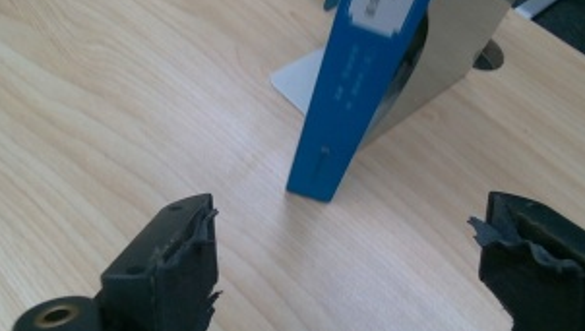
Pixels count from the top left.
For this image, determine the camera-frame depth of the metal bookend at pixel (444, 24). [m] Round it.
0.22 m

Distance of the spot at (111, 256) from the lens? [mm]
216 mm

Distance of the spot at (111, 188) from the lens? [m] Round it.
0.24 m

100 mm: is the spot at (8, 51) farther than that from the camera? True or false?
True

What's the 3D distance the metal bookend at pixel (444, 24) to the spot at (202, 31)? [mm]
175 mm

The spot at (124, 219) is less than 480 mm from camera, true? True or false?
True

